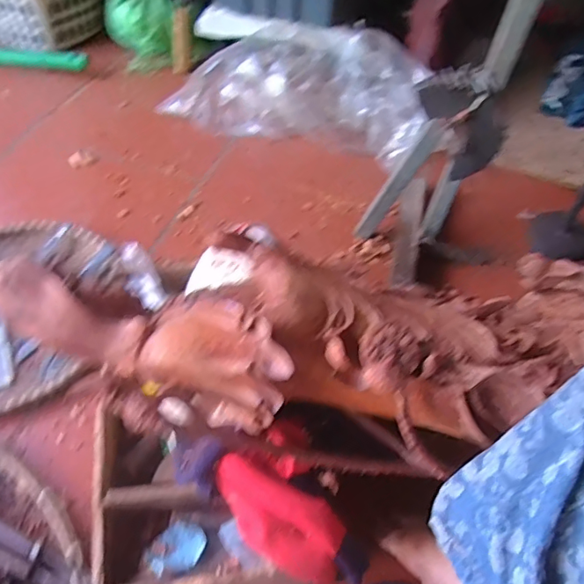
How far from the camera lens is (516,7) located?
55.8cm

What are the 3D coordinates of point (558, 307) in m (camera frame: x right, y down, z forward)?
(0.283, 0.016, 0.544)

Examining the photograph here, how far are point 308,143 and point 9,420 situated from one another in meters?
0.714

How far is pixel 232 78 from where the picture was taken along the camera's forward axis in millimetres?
1017

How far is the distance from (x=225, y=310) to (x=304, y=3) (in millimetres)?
857

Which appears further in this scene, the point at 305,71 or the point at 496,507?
the point at 305,71

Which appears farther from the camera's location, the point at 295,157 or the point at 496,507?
the point at 295,157

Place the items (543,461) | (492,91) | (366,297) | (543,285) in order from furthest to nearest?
(492,91), (543,285), (366,297), (543,461)

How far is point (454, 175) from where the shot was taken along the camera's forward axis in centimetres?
71.8

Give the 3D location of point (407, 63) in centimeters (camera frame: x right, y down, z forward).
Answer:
(22.9, -45.1, 101.4)

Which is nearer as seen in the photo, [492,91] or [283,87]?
[492,91]

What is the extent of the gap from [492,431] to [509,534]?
3.54 inches

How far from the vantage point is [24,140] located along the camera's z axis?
1011 millimetres

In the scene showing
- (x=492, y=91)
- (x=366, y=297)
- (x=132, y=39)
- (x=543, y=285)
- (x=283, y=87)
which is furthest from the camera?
(x=132, y=39)

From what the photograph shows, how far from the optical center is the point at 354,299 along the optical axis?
0.456 m

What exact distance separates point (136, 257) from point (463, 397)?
446 millimetres

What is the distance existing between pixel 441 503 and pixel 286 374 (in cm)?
18.6

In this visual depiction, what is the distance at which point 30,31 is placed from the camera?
116.9cm

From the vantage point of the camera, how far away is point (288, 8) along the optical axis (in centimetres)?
104.8

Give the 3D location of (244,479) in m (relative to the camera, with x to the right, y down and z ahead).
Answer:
(-0.043, 0.172, 0.471)

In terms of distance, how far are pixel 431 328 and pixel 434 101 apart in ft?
1.047

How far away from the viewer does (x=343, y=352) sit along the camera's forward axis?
0.398m

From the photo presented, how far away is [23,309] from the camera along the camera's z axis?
41.6 cm
